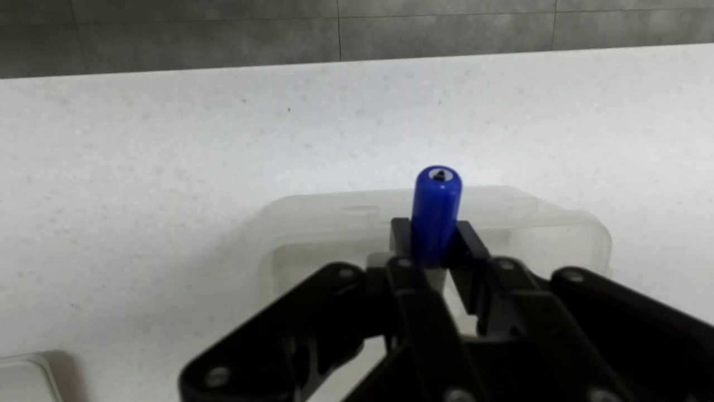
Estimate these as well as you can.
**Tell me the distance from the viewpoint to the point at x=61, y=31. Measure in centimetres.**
93.7

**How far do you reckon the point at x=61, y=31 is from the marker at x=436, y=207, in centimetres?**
113.0

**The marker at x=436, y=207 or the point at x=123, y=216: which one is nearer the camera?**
marker at x=436, y=207

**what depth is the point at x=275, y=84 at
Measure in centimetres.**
21.9

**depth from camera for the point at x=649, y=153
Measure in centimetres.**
27.7

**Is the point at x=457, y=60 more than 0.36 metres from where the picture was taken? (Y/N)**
N

